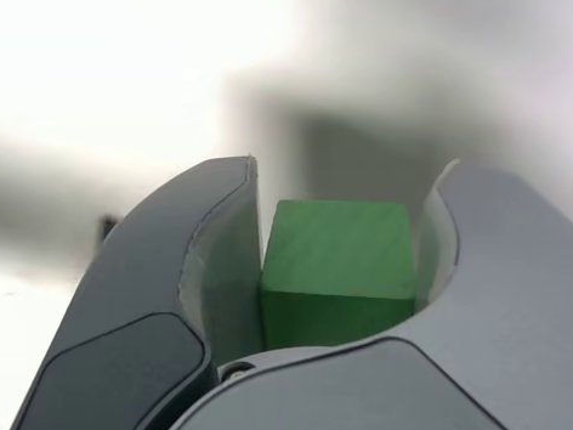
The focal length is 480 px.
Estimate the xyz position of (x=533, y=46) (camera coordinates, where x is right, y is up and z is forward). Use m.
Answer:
(0.086, 0.059, 0.169)

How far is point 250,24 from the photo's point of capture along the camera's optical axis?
0.18m

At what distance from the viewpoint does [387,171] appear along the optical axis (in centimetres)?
21.1

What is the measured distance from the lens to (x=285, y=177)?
0.726ft

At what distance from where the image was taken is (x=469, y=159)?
20.2 cm

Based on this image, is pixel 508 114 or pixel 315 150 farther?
pixel 315 150

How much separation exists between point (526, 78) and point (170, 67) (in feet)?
0.45

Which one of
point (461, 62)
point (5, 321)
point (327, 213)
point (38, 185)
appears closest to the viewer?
point (327, 213)

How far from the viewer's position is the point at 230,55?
0.19 m

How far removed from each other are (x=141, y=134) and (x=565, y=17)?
0.17m

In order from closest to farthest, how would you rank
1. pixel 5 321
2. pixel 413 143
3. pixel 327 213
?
pixel 327 213 < pixel 413 143 < pixel 5 321

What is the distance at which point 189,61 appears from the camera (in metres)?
0.19

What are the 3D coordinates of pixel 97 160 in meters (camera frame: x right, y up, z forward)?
(-0.094, 0.027, 0.230)

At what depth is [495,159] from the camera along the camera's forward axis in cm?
20.0

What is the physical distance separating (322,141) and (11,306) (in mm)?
265

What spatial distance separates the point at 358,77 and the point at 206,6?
6.4cm

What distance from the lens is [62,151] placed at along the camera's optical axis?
0.752 feet

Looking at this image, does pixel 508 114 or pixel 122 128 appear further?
pixel 122 128

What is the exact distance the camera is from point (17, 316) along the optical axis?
0.34 meters

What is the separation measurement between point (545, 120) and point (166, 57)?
5.94 inches

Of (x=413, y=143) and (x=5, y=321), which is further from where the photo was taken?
(x=5, y=321)

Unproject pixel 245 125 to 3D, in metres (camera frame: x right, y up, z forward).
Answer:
(-0.018, 0.039, 0.206)

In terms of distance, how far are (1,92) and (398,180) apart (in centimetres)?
18.7
